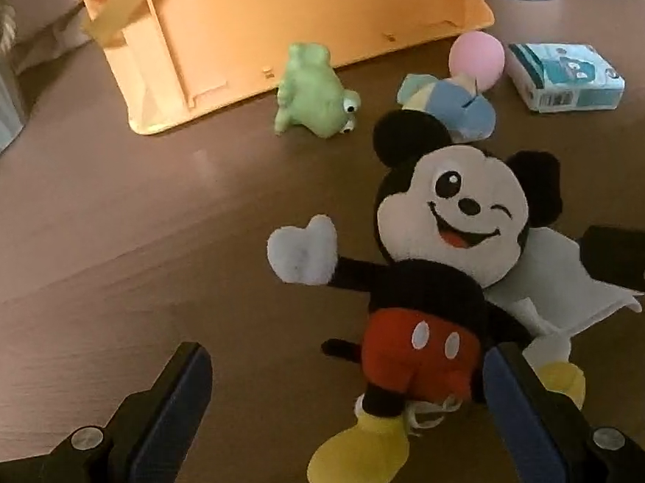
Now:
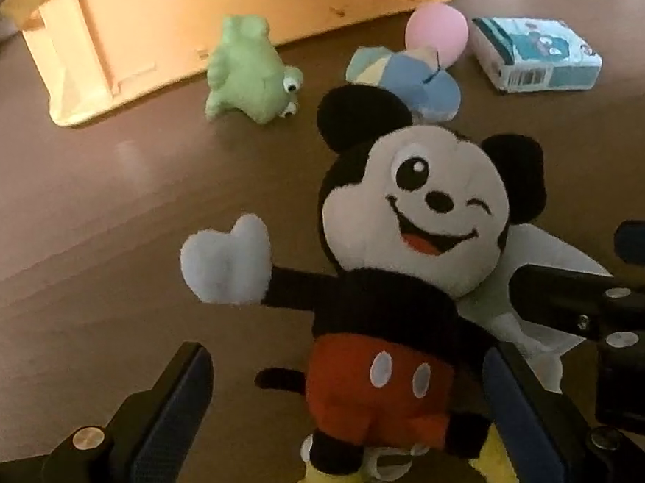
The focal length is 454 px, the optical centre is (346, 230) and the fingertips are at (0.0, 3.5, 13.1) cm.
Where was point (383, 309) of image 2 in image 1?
[424, 290]
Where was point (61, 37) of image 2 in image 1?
[142, 56]
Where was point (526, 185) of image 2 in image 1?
[545, 194]
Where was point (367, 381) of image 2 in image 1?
[409, 344]
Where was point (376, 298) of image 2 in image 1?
[419, 281]
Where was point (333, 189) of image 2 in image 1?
[386, 196]
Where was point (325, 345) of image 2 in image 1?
[377, 318]
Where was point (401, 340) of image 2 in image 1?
[437, 313]
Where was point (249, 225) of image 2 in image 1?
[320, 223]
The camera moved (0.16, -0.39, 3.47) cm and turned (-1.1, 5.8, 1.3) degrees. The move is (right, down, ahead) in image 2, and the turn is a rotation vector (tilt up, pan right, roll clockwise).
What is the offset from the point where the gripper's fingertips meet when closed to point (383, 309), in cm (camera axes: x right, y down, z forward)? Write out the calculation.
Match in image 1: (424, 290)
Lens distortion: small
Corrected for the turn = (424, 290) rotated by (1.1, -5.8, -1.3) degrees = (378, 279)
Shift in y = 279 − 309 = -30 px
Pixels from centre = 279 − 230 = 49 px
Depth = (focal length × move down − pixels from centre × move ahead) / shift = (454 × (-0.39) − 49 × 3.47) / (-30) = (-177.06 − 170.03) / (-30) = -347.09 / (-30) = 11.6 cm
Right of the camera = (x − centre x) × depth / focal length = (383 − 346) × 11.6 / 454 = 0.9 cm
Down from the camera = (y − centre y) × depth / focal length = (309 − 230) × 11.6 / 454 = 2.0 cm
Offset = (right, down, depth) − fingertips = (0.9, 2.0, 11.6) − (0.0, 3.5, 13.1) = (0.9, -1.5, -1.5) cm
If I closed now, would that point be between the fingertips? maybe
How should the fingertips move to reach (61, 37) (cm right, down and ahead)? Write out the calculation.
Match in image 1: (142, 56)
Lens distortion: too large to triangulate
Depth ≈ 18.4 cm
Right of the camera ≈ -14.7 cm
Down from the camera ≈ -10.0 cm
Offset = (right, down, depth) − fingertips = (-14.7, -10.0, 18.4) − (0.0, 3.5, 13.1) = (-14.7, -13.5, 5.3) cm
If I closed now, would that point be between the fingertips? no
